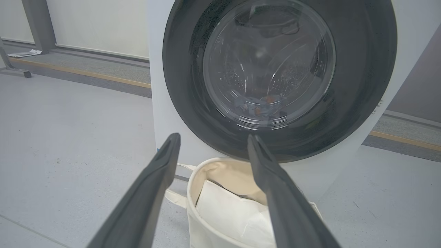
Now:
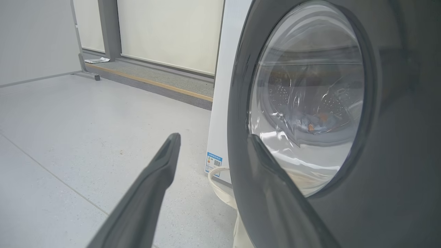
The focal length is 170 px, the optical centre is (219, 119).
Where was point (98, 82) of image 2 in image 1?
[28, 80]
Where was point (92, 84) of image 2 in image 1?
[21, 82]
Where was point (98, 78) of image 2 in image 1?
[28, 75]
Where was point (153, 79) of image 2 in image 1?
[96, 71]
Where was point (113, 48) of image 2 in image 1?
[45, 37]
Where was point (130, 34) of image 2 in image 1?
[62, 20]
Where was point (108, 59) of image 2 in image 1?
[40, 51]
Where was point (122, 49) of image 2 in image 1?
[56, 38]
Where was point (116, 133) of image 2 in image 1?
[51, 139]
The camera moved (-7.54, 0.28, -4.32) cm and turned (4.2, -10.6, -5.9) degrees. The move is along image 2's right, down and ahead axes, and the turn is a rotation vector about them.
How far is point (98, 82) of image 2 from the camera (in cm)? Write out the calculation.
Same point in image 1: (28, 80)
Lens distortion: too large to triangulate
Estimated depth ~ 173.2 cm
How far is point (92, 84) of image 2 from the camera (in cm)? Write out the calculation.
Same point in image 1: (21, 82)
Lens distortion: too large to triangulate
Estimated depth ~ 167.9 cm
